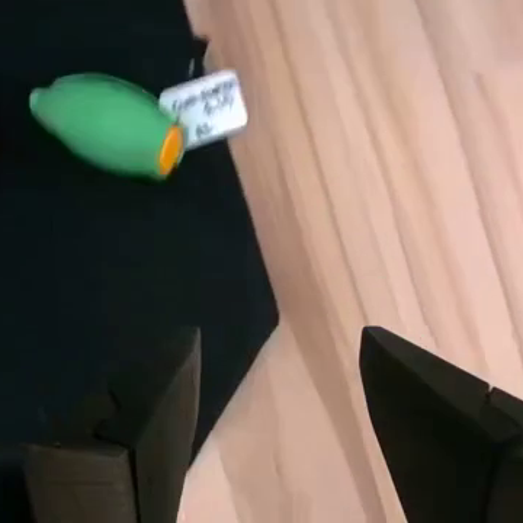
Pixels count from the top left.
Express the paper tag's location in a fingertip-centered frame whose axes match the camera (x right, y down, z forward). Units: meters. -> (-0.033, -0.116, 0.187)
